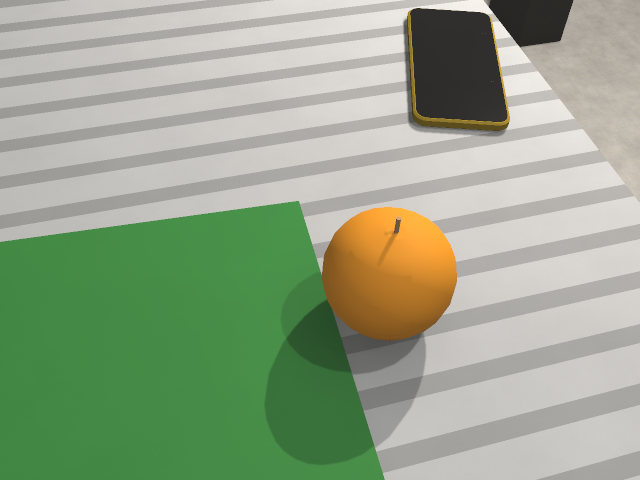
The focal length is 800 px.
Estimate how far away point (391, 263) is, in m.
0.408
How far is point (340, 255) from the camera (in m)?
0.421
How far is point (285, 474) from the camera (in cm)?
39.8
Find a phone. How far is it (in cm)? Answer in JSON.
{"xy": [455, 70], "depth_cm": 61.9}
